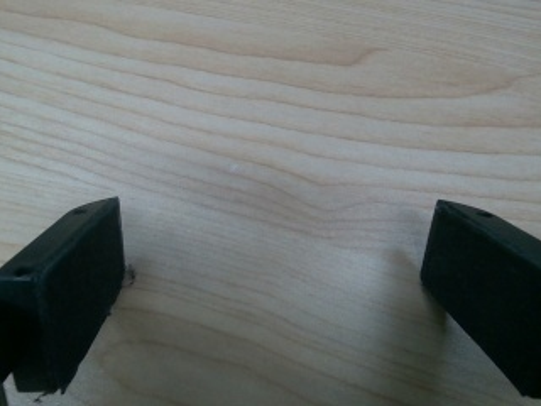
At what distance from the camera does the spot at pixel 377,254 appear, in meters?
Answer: Looks like 0.106 m.
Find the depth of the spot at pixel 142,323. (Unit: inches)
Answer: Roughly 3.6 in.
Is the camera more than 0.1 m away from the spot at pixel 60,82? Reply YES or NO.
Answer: YES
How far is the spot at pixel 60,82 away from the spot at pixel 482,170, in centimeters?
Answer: 14.8 cm
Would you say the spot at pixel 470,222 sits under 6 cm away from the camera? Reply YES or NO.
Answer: NO
